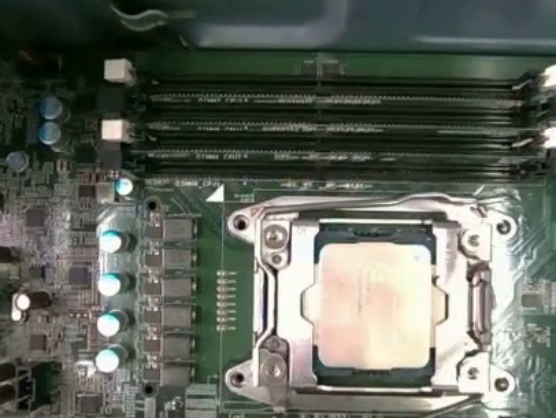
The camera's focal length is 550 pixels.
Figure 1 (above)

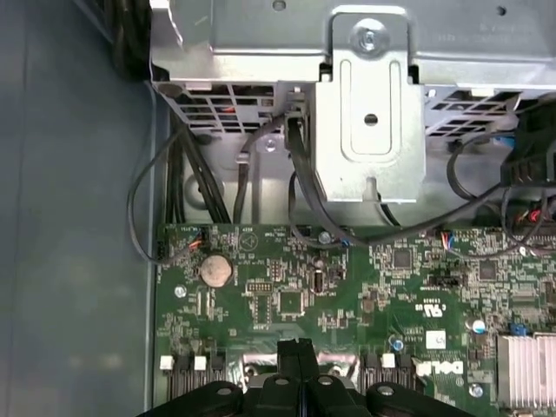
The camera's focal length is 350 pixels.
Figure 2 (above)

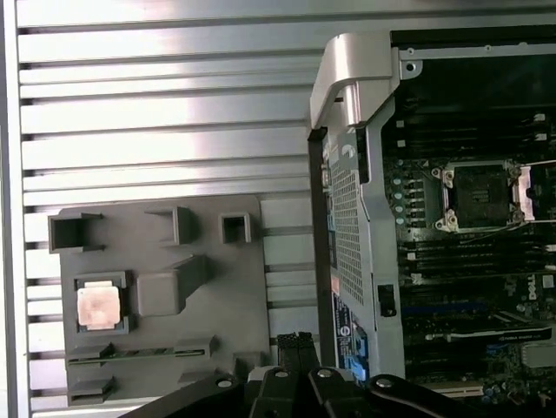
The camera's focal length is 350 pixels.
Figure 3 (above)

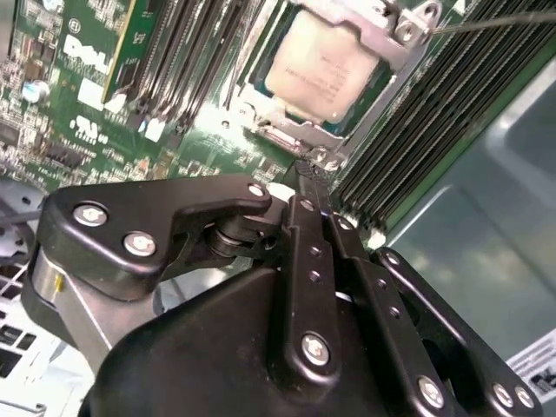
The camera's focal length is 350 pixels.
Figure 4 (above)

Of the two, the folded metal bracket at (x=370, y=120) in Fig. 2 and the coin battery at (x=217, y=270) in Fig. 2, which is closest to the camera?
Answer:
the folded metal bracket
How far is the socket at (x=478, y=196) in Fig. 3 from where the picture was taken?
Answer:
approximately 36.3 cm
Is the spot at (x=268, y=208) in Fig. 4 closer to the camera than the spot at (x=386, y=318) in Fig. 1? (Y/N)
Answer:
Y
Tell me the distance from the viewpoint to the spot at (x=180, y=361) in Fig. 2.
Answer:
approximately 20.7 cm
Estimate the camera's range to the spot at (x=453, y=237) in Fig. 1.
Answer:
approximately 18.8 cm
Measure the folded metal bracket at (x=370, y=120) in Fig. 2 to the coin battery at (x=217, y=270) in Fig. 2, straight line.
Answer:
approximately 13.0 cm
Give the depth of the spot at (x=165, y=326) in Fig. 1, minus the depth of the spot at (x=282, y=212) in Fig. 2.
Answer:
-5.4 cm
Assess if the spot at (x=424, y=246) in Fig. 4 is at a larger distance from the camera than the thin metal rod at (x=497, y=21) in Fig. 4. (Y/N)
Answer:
Y
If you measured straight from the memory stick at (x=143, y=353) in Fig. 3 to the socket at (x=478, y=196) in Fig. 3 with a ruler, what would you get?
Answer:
approximately 38.8 cm
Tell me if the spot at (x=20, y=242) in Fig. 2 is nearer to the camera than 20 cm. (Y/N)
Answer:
Y
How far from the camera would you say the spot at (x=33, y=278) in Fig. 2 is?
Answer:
approximately 10.9 cm
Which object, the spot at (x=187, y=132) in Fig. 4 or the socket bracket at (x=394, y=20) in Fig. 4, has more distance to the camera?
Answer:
the spot at (x=187, y=132) in Fig. 4
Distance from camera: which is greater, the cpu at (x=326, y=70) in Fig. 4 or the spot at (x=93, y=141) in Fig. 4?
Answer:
the spot at (x=93, y=141) in Fig. 4
